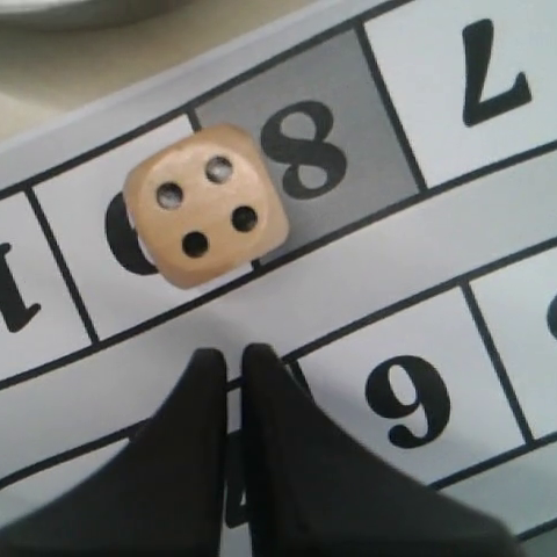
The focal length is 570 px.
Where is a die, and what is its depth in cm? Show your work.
Pixel: (204, 205)
Edges: (139, 237), (268, 175)
Span in pixels = sqrt((268 - 139)^2 + (237 - 175)^2) = 143 px
True span: about 3.0 cm
Distance = focal length * true span / span in pixels = 570 * 3.0 / 143 = 12.0 cm
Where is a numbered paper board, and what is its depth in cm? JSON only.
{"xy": [14, 330], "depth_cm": 15.1}
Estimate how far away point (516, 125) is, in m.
0.142
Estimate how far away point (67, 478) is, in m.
0.152
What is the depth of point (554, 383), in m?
0.144
